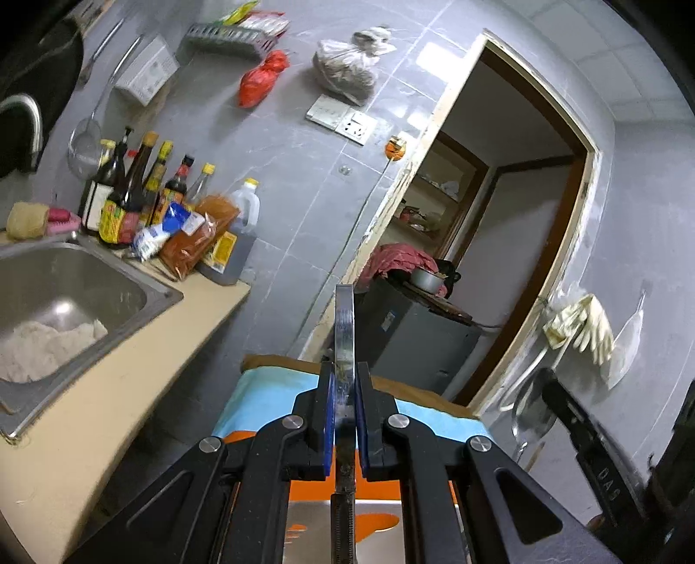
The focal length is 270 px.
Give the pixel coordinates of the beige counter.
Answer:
[108, 390]

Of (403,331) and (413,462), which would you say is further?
(403,331)

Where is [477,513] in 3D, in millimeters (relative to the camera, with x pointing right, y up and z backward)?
(34, -54, -46)

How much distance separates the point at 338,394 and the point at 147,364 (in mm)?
278

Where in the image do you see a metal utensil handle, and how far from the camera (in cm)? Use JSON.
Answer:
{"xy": [344, 329], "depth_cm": 12.6}

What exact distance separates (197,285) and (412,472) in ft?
1.86

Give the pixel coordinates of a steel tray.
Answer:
(303, 529)

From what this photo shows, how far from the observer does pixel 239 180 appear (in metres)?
0.60

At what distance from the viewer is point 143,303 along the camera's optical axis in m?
0.37

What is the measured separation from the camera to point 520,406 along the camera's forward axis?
5.99 inches

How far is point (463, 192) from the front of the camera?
6.171 feet

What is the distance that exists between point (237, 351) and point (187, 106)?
74.7cm

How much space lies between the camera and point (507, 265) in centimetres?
131.5

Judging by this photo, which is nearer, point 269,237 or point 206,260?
point 206,260

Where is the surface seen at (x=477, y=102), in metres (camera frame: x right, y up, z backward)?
(0.855, 1.279, -1.182)

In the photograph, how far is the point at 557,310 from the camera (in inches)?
28.57

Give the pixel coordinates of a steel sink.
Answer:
[87, 294]

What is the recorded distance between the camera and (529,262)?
114.8cm

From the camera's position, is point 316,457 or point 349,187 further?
point 349,187

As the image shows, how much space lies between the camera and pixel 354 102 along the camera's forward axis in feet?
1.80

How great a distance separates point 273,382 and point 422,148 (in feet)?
2.22
